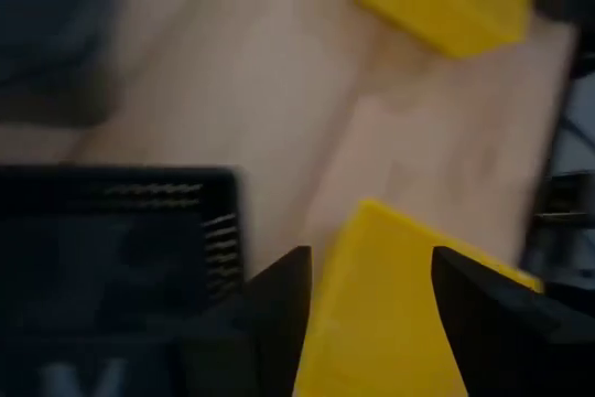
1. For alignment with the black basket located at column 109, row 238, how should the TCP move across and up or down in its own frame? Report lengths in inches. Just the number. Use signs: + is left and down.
(5.5, 1.2)
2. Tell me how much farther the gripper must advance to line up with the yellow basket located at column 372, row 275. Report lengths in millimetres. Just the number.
133
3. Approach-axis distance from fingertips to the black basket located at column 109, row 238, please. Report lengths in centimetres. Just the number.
8.0
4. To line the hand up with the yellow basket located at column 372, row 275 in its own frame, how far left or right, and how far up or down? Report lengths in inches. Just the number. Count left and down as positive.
(-0.4, 3.4)
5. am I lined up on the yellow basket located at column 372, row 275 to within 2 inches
No
